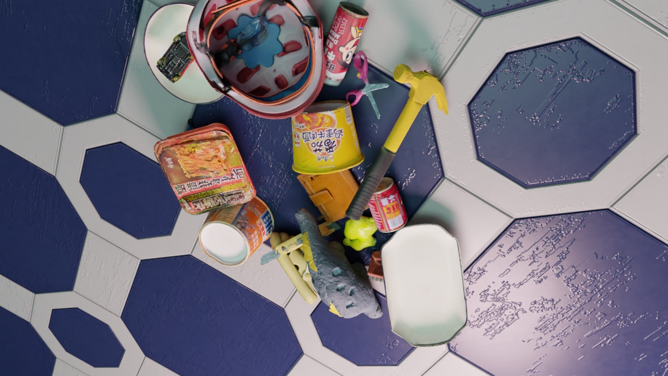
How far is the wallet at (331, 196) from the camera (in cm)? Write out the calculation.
Edge pixels: (300, 182), (358, 182)
Physical span ≈ 12.0 cm
Span in the image = 358 - 300 = 58 px
Focal length ≈ 480 px
Distance from the camera = focal length · physical span / span in the image = 480 · 12.0 / 58 = 99.3 cm
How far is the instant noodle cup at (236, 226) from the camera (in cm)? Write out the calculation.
Edge pixels: (208, 255), (263, 201)
Physical span ≈ 17.3 cm
Span in the image = √((263 - 208)² + (255 - 201)²) = 77 px
Distance from the camera = focal length · physical span / span in the image = 480 · 17.3 / 77 = 107.8 cm
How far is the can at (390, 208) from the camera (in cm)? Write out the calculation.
Edge pixels: (381, 180), (398, 229)
Physical span ≈ 10.4 cm
Span in the image = √((398 - 381)² + (229 - 180)²) = 52 px
Distance from the camera = focal length · physical span / span in the image = 480 · 10.4 / 52 = 96.0 cm
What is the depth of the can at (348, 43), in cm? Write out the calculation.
Edge pixels: (356, 4), (326, 84)
Physical span ≈ 14.7 cm
Span in the image = √((356 - 326)² + (84 - 4)²) = 85 px
Distance from the camera = focal length · physical span / span in the image = 480 · 14.7 / 85 = 83.0 cm
